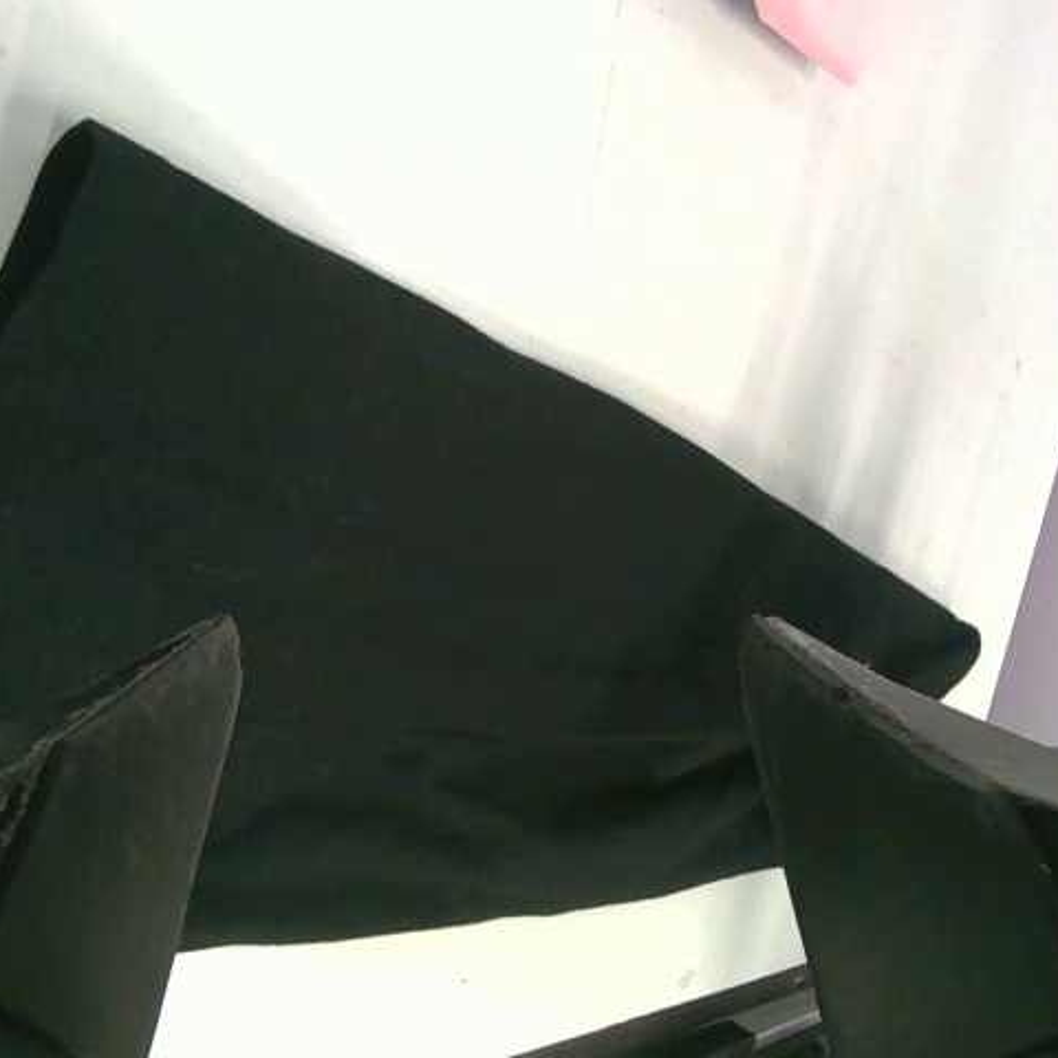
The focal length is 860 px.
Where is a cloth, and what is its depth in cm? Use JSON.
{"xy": [490, 583], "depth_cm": 31.1}
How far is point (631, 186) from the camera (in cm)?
32.8
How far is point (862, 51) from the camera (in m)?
0.41
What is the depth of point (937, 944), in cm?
8.3
